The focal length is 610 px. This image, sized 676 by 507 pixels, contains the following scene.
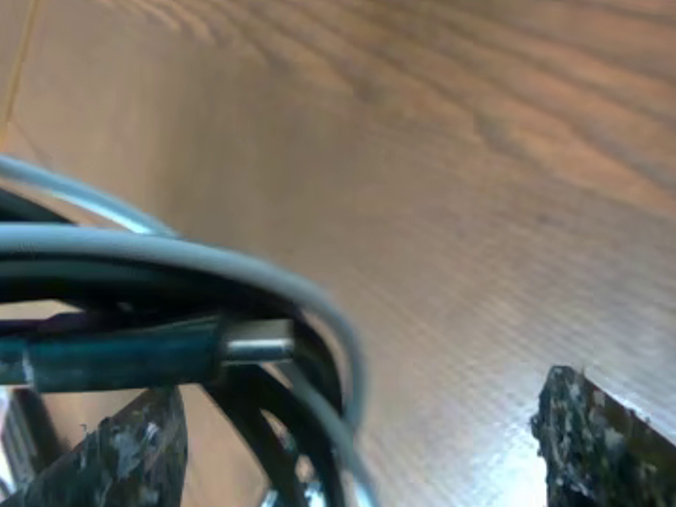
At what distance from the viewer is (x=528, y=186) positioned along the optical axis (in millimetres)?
233

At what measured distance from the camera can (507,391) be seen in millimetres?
233

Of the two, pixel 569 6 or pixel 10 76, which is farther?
pixel 10 76

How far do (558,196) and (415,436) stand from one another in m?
0.117

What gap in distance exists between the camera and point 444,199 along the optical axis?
0.263 metres

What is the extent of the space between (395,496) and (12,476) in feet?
1.562

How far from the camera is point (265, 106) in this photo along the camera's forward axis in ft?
1.218

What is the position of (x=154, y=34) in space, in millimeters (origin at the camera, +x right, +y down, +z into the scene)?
(-154, -184, 504)

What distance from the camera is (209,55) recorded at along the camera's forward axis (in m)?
0.431

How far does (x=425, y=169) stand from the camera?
0.894 feet

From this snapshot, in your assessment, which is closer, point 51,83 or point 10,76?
point 51,83

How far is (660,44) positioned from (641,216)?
5.9 centimetres

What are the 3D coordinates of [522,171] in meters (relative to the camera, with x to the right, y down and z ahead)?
(0.072, -0.032, 0.235)

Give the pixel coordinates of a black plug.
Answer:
(245, 338)

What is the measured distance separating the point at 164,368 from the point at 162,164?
0.390 meters

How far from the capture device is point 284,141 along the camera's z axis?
1.158 ft

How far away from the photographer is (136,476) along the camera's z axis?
0.077m

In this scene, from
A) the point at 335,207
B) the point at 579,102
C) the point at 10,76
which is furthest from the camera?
the point at 10,76

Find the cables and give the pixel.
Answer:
(158,273)
